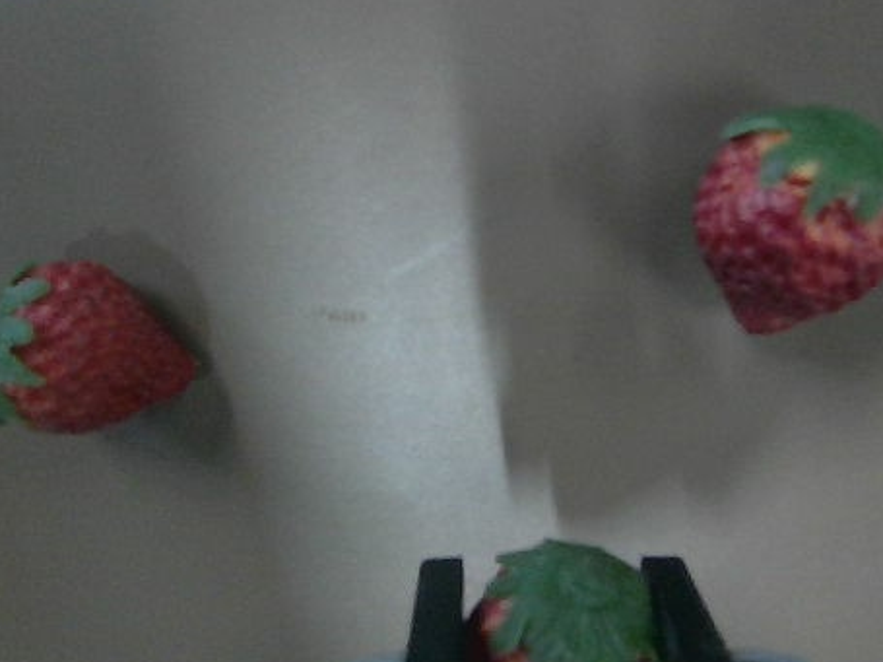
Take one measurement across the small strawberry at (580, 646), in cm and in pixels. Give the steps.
Real size ≈ 2.8 cm
Opposite edges: (468, 646), (653, 646)
Apparent size = 653 - 468 = 185 px
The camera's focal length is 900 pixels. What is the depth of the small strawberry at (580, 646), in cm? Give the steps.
Depth = focal length * real size / apparent size = 900 * 2.8 / 185 = 13.6 cm
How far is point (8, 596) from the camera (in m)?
0.198
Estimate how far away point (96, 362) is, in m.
0.154
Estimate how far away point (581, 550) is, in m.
0.145
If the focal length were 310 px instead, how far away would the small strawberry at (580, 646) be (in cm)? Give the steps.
Depth = focal length * real size / apparent size = 310 * 2.8 / 185 = 4.7 cm
